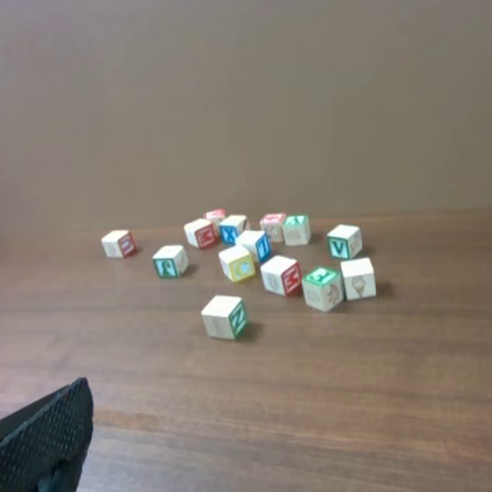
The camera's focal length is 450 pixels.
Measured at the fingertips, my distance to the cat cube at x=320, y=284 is 33.5cm.
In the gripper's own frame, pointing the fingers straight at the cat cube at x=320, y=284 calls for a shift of 1.2cm to the right and 14.3cm down.
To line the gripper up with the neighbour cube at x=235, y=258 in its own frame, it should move 8.4cm to the left and 15.8cm down.
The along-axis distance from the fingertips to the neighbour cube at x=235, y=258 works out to 38.9cm.
